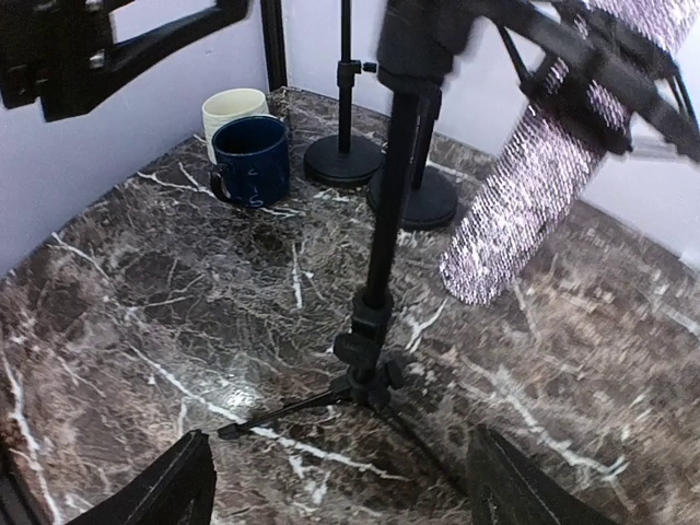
Prompt: How far must the end effector move forward until its tips are level with the blue mug (centimetres)?
Response: Roughly 33.0 centimeters.

Prompt: Tell me whether the jaws would still fall short of the purple glitter-covered microphone once pushed 3 centimeters along their axis. Yes or no?
Response: Yes.

Prompt: Vertical misalignment, gripper frame, to the purple glitter-covered microphone: how much and which way (centimetres)?
Response: About 6.7 centimeters up.

